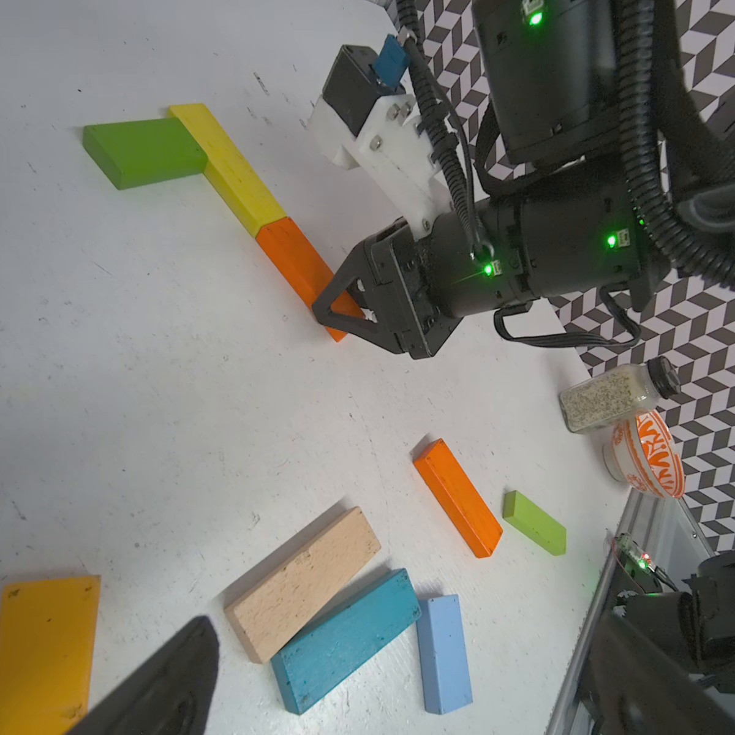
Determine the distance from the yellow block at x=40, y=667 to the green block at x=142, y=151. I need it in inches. roughly 9.8 in
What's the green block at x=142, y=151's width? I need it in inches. I'd put it at 1.5 in.
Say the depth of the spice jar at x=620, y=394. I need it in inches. Somewhere near 17.2 in.
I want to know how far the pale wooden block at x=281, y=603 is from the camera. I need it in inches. About 8.3 in from the camera.
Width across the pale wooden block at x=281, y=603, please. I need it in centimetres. Close to 3.0 cm.
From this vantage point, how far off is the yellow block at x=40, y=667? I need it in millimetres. Close to 149 mm.
